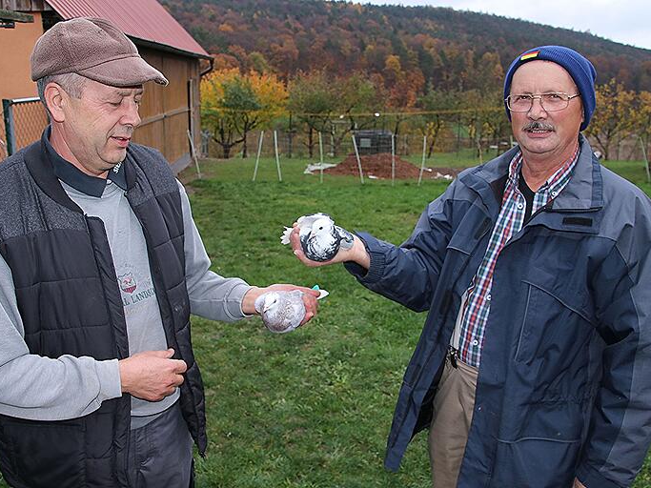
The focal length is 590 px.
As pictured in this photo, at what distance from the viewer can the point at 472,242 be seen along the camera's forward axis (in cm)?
243

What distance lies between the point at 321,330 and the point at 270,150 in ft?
97.1

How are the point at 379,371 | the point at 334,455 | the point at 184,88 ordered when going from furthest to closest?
the point at 184,88 > the point at 379,371 > the point at 334,455

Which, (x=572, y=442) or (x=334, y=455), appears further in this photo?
(x=334, y=455)

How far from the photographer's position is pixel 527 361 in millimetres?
2216

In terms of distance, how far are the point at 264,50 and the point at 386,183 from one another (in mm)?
51843

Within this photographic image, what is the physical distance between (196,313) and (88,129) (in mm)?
1013

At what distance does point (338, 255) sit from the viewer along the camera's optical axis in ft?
8.44

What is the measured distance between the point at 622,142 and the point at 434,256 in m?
40.5

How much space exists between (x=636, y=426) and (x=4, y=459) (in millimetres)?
2238

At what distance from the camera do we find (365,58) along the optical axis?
213ft

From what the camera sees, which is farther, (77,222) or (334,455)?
(334,455)

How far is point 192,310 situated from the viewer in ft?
8.68

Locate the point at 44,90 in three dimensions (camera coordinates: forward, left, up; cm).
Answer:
(191, 92, 50)

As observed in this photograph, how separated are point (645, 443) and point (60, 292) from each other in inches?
82.4

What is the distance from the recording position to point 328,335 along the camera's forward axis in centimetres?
615

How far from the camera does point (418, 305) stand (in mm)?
2787

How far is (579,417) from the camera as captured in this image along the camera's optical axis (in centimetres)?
228

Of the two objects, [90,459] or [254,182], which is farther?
[254,182]

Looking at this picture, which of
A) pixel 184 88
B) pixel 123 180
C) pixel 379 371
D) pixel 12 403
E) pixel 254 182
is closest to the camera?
pixel 12 403

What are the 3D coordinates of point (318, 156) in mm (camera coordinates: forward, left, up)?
(28608, 329, 4243)

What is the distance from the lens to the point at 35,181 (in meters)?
1.87

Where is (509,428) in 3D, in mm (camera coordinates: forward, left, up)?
(2260, -703, -705)
